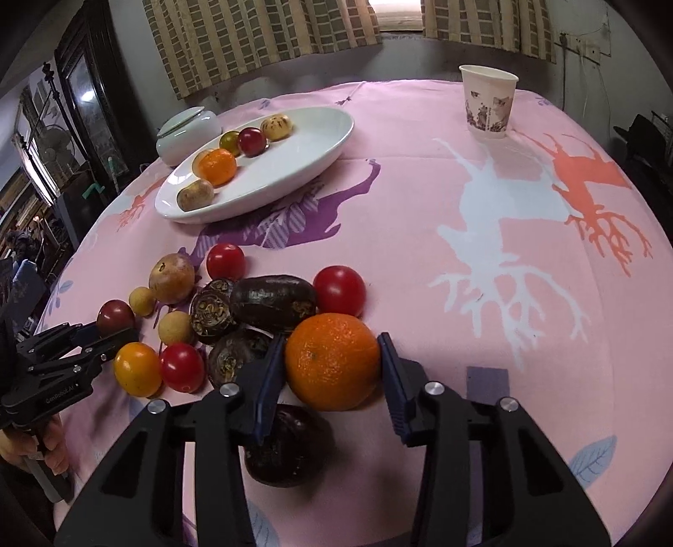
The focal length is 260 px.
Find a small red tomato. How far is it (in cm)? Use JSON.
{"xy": [183, 371], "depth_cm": 12.2}
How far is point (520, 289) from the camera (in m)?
0.125
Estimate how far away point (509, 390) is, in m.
0.097
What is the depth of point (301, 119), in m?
0.326
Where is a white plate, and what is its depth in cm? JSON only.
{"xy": [290, 162], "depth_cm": 27.1}
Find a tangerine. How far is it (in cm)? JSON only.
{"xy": [332, 356], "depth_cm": 9.6}
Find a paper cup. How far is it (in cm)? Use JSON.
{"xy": [489, 88], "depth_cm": 18.4}
